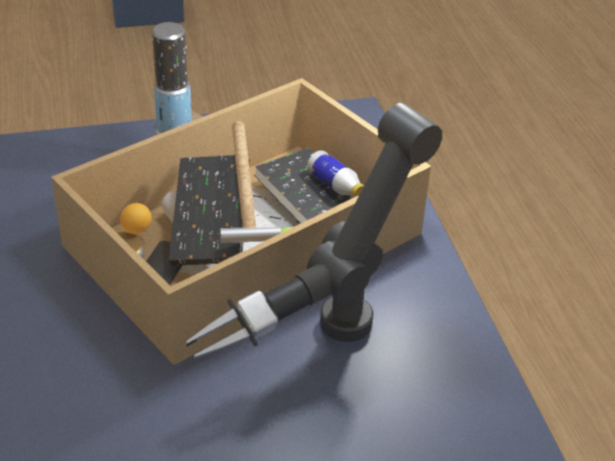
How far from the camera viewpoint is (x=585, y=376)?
2677mm

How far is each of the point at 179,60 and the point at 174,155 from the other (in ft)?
0.62

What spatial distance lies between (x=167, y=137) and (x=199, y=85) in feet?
5.68

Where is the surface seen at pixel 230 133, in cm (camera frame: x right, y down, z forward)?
(-16.2, -20.2, 213.2)

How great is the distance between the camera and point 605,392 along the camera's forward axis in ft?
8.65

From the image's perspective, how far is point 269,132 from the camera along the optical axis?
220.7 cm

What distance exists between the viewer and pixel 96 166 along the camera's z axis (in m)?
1.94

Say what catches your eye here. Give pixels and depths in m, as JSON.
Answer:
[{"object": "hammer", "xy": [245, 197], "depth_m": 1.915}, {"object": "bottle", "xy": [334, 174], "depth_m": 2.045}]

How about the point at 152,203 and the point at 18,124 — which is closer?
the point at 152,203

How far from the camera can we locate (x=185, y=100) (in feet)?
6.81

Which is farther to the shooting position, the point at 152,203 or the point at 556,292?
the point at 556,292

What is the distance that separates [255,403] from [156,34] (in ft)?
2.48

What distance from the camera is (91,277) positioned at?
76.54 inches

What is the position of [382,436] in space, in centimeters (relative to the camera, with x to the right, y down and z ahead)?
(12.4, 33.9, 167.2)

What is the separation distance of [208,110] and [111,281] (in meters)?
1.80

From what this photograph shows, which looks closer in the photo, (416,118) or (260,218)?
(416,118)

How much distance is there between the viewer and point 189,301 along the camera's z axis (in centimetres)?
171.4

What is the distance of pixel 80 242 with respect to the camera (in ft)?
6.30
